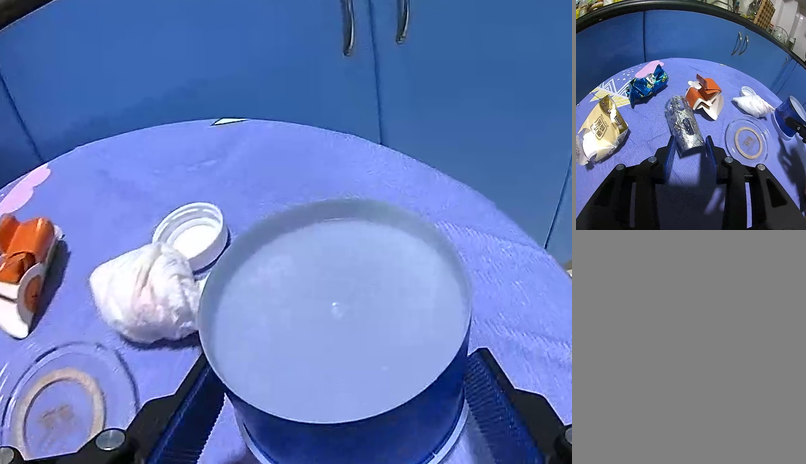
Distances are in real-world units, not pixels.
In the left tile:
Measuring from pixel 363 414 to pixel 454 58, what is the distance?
44.7 cm

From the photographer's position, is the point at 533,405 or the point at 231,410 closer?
the point at 533,405

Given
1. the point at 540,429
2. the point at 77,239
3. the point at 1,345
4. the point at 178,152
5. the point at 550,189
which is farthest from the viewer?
the point at 550,189

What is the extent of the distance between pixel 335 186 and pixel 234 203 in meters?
0.059

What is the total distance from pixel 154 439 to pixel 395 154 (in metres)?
0.210

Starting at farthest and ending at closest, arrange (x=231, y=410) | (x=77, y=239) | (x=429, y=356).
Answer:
(x=77, y=239) > (x=231, y=410) > (x=429, y=356)

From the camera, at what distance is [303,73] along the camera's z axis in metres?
0.393

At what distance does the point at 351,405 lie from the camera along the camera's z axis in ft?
0.277

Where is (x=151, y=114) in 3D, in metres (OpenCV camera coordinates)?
(-0.136, -0.116, 0.384)

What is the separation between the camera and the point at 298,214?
0.121 m

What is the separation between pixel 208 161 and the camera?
0.905 feet

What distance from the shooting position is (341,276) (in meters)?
0.108

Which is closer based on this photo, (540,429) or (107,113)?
(540,429)

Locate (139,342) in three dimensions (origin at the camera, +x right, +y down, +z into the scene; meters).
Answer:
(-0.069, 0.050, 0.177)

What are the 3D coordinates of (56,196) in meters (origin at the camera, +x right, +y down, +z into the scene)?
(-0.185, -0.029, 0.293)

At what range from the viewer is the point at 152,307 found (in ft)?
0.522

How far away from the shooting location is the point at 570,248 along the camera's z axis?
75.1 centimetres

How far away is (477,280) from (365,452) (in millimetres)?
103

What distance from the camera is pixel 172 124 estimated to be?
1.089 feet

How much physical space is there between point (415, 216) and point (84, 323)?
171mm

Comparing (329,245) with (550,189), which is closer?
(329,245)

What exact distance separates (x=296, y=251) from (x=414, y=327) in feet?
0.130

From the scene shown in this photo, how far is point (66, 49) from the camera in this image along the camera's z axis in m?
0.319
